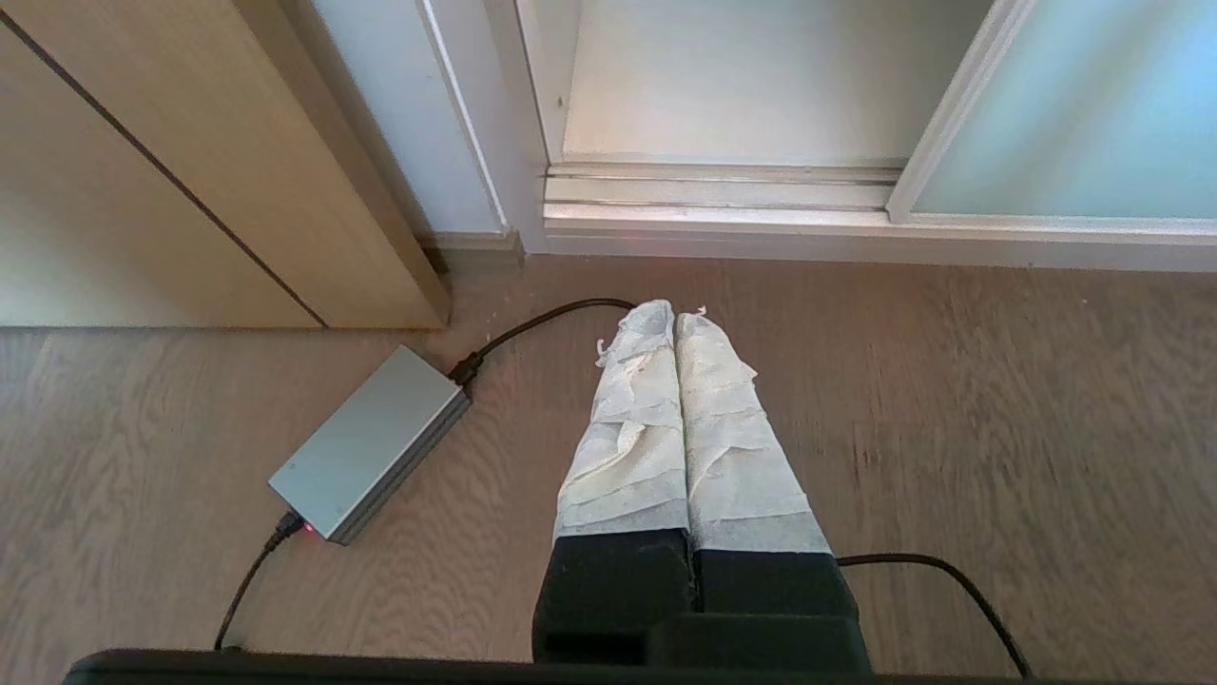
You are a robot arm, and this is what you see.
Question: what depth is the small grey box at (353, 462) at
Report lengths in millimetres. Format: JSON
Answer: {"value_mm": 679}

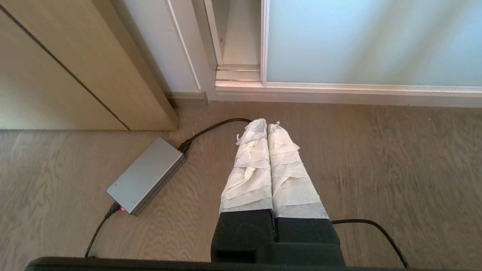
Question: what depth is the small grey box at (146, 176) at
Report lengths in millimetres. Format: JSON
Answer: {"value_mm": 688}

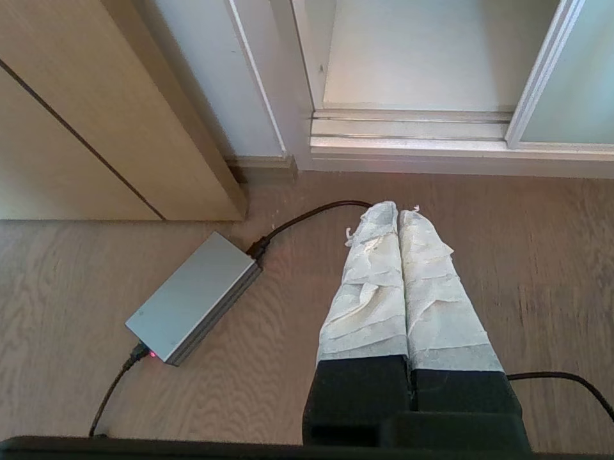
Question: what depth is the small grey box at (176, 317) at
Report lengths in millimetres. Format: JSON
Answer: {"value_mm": 675}

